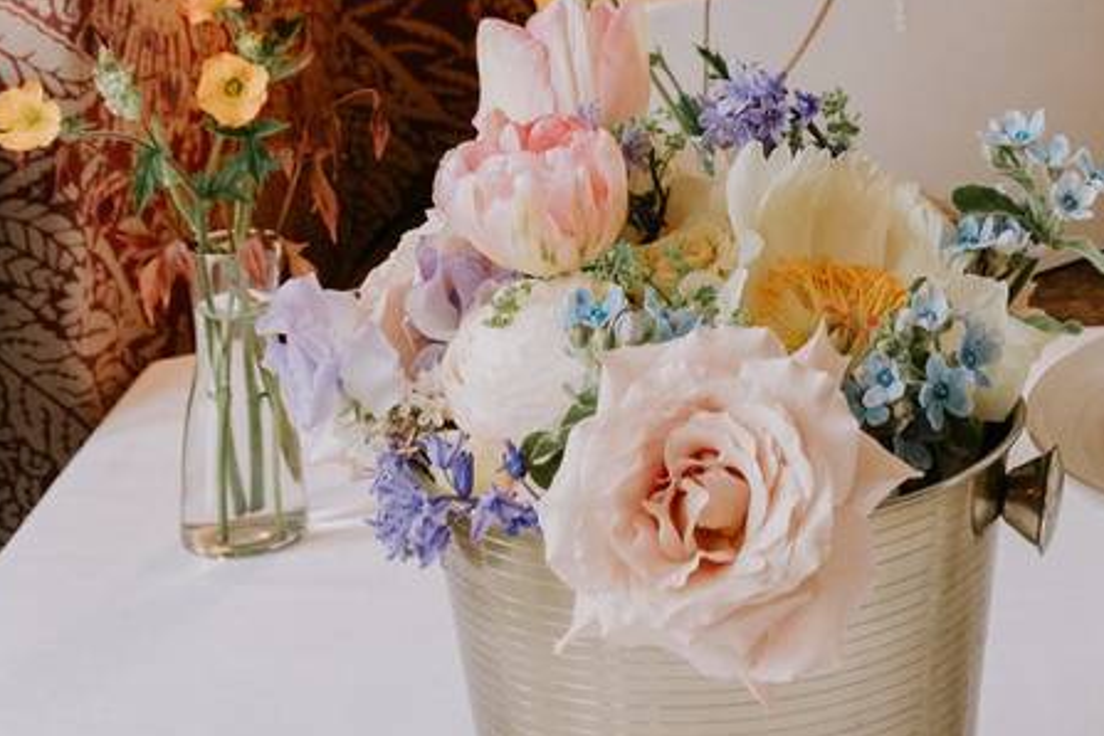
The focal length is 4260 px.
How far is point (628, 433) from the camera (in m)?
1.317
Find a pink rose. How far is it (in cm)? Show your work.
Pixel: (722, 502)
Opposite edges: (707, 329), (737, 680)
Span in pixels = √((737 − 707)² + (680 − 329)²) = 352 px
True span ≈ 10.9 cm
Distance from the camera = focal length × true span ÷ span in pixels = 4260 × 10.9 ÷ 352 = 131.9 cm
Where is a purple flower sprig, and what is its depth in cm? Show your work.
Pixel: (445, 500)
Opposite edges: (374, 502), (529, 497)
Span in pixels = √((529 − 374)² + (502 − 497)²) = 155 px
True span ≈ 5.0 cm
Distance from the camera = focal length × true span ÷ span in pixels = 4260 × 5.0 ÷ 155 = 137.4 cm
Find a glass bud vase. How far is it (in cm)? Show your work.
Pixel: (238, 416)
Opposite edges: (230, 250), (243, 556)
Span in pixels = √((243 − 230)² + (556 − 250)²) = 306 px
True span ≈ 13.5 cm
Distance from the camera = focal length × true span ÷ span in pixels = 4260 × 13.5 ÷ 306 = 187.9 cm
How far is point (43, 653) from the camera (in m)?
1.776
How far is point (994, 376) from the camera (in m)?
1.418
